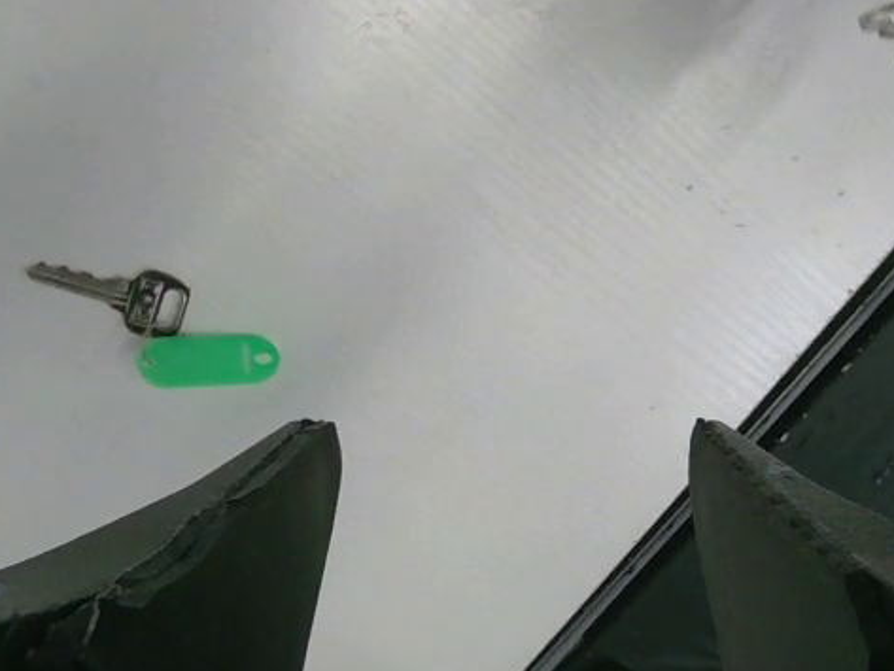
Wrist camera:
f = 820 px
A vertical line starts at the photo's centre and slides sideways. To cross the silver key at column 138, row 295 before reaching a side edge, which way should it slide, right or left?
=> left
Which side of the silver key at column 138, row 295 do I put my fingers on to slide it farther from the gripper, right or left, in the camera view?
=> right
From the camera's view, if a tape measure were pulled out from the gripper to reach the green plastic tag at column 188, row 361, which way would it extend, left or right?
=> left
